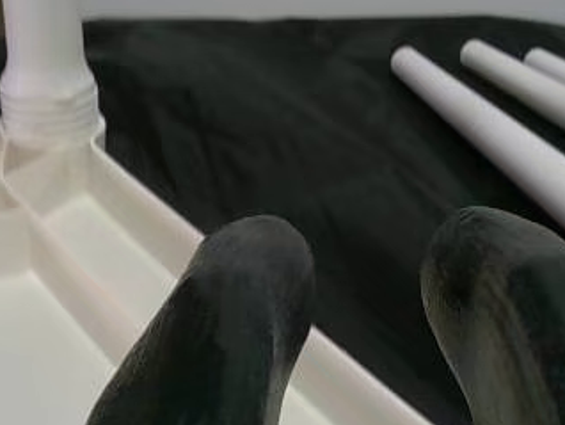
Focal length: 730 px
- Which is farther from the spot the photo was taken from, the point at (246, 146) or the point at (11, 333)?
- The point at (246, 146)
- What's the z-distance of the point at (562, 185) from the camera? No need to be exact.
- 397 mm
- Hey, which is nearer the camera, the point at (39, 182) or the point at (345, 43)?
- The point at (39, 182)
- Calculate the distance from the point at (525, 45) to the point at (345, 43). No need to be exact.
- 194 mm
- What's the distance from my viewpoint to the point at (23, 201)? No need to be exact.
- 314 mm
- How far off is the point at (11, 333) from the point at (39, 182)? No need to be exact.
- 74 mm
